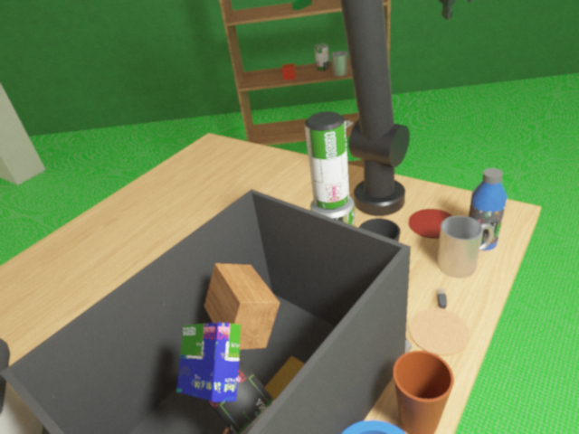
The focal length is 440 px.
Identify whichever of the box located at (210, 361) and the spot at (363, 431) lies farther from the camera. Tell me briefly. The spot at (363, 431) is the more distant one.
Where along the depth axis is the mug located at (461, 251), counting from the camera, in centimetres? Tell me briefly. Maybe 73.2 centimeters.
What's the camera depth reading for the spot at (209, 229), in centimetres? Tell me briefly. I'd estimate 61.4 centimeters.
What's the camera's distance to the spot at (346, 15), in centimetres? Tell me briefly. Approximately 69.4 centimeters.
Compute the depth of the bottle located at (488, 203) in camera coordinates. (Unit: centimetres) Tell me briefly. Estimated at 75.3 centimeters.
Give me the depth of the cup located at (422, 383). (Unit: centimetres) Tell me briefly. Approximately 57.1 centimeters.
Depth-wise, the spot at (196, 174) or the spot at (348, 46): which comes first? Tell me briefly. the spot at (348, 46)
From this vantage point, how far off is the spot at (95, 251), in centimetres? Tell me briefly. Depth: 95.6 centimeters.
